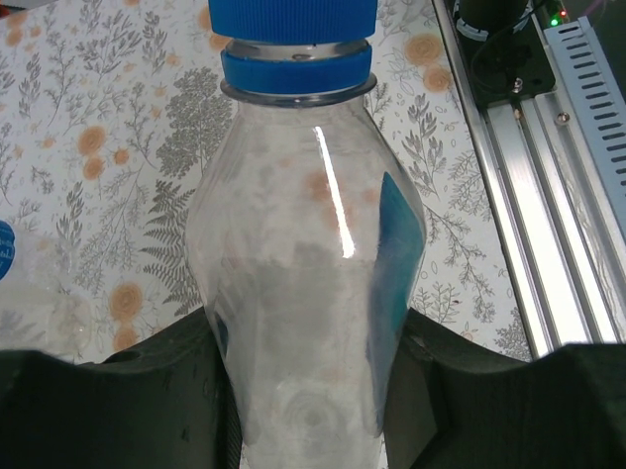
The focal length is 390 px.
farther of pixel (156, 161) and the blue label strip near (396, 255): pixel (156, 161)
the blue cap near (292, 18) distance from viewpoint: 6.5 cm
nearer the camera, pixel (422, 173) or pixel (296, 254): pixel (296, 254)
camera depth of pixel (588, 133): 34.6 cm
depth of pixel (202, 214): 8.4 cm
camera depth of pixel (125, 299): 40.3 cm
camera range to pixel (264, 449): 10.4 cm
